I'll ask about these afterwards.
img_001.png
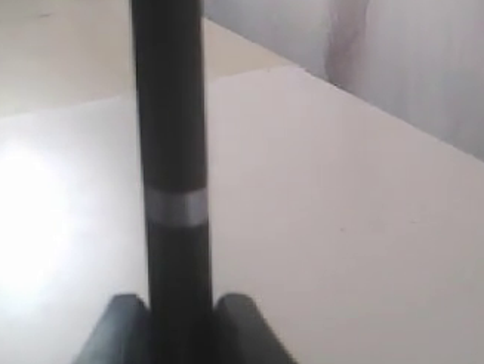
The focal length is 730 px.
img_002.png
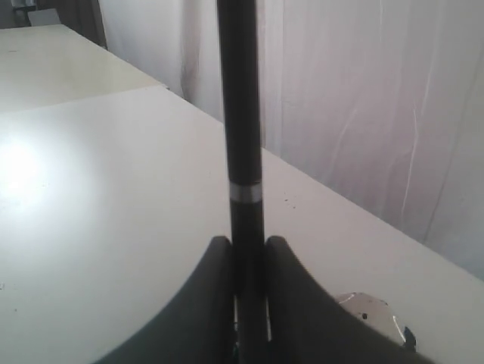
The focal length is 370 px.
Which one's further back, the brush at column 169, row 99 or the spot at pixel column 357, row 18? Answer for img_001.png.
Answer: The spot at pixel column 357, row 18.
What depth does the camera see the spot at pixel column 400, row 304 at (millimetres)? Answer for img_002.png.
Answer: 420 mm.
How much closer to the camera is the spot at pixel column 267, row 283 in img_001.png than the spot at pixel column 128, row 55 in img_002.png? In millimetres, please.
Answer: 1082 mm.
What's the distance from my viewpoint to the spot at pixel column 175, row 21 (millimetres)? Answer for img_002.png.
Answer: 1181 mm.
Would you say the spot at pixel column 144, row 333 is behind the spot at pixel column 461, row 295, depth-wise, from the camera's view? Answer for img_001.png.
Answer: No.
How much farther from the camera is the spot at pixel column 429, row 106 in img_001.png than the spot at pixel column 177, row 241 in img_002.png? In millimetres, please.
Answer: 563 mm.
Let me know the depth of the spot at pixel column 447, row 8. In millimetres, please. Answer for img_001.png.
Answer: 984 mm.
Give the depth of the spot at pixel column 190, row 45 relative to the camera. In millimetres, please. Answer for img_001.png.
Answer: 93 mm.
